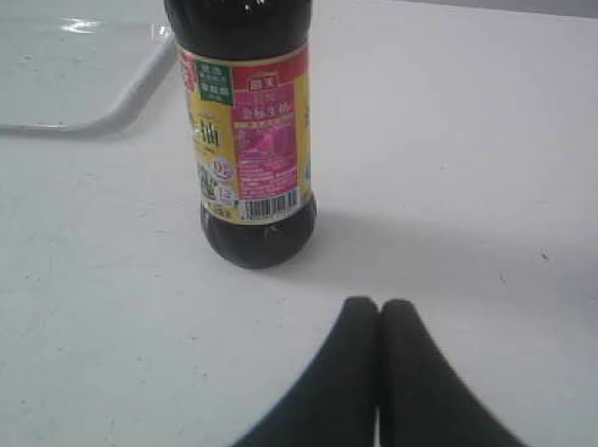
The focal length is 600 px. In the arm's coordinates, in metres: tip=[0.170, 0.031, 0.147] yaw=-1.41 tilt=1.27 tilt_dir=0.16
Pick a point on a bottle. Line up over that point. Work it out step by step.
Bottle: pixel (240, 100)
Going straight down, the gripper lands: below the image
Gap right in the image ≈ -0.058 m
Gap up in the image ≈ 0.158 m
Image right, in the arm's axes = (cos(yaw), sin(yaw)) = (cos(-1.41), sin(-1.41)) = (0.160, -0.987)
Image up, in the arm's axes = (-sin(yaw), cos(yaw)) = (0.987, 0.160)
Move = gap right × image right + gap up × image up = -0.058 × (0.160, -0.987) + 0.158 × (0.987, 0.160) = (0.147, 0.083) m
Goal = tip + move = (0.170, 0.031) + (0.147, 0.083) = (0.317, 0.114) m
Length of the move = √(0.147² + 0.083²) = 0.169 m
Lined up before moving (within 0.02 m)? 0.169 ≥ 0.02, so no
